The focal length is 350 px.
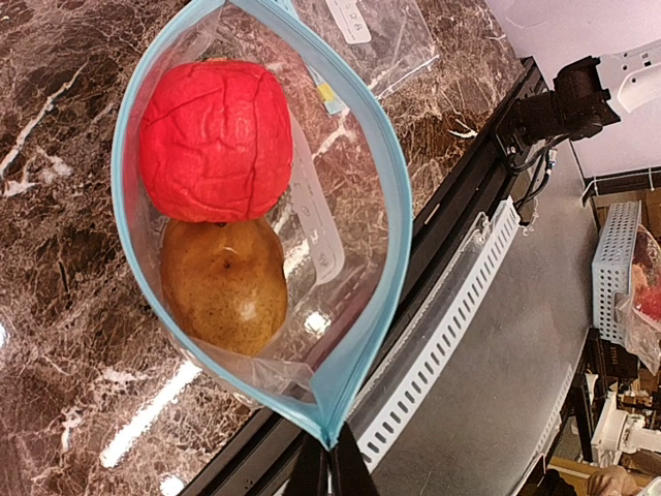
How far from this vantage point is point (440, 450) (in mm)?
308

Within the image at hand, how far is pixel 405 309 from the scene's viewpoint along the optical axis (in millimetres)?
291

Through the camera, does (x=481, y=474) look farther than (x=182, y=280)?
Yes

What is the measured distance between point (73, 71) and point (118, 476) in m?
0.25

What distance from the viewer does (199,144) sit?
110 mm

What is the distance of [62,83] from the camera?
0.16 meters

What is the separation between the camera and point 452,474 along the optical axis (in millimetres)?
320

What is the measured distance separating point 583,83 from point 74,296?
510mm

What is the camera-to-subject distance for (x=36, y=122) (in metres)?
0.15

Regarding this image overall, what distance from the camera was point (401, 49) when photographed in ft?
1.01

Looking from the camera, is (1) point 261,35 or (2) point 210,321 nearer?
(2) point 210,321

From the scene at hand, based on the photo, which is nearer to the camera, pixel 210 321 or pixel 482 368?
pixel 210 321

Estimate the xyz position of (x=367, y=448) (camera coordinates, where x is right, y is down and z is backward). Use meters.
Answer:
(0.038, 0.165, -0.260)

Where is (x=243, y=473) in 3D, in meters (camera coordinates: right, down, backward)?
(-0.054, 0.154, -0.206)

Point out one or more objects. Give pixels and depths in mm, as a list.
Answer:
- brown-orange bun (225, 284): 134 mm
- red-pink ball (212, 138): 110 mm

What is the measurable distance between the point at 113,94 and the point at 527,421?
0.60 m

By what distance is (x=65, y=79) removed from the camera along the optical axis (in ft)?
0.52

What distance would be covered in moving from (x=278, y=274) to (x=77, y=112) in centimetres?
15.6
